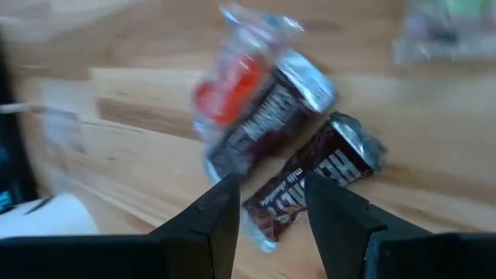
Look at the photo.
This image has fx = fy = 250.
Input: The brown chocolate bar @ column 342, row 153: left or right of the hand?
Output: right
